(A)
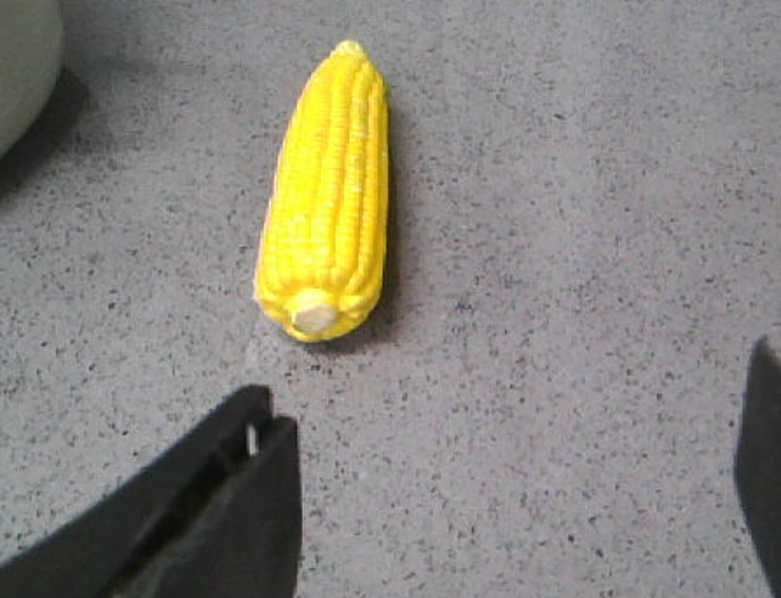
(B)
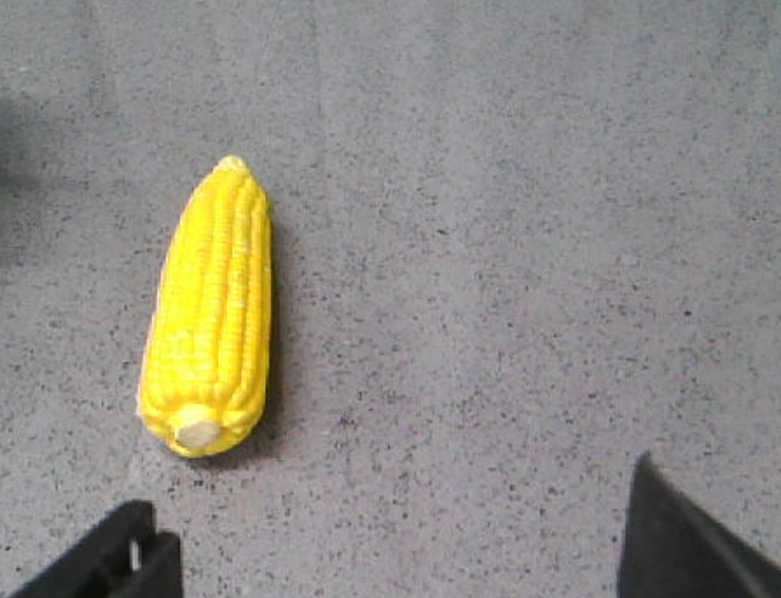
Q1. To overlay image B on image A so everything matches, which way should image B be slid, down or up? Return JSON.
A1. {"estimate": "up"}

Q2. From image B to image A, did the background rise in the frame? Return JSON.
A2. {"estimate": "yes"}

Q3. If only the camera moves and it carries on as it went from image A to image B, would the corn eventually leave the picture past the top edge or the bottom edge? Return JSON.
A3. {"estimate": "the bottom edge"}

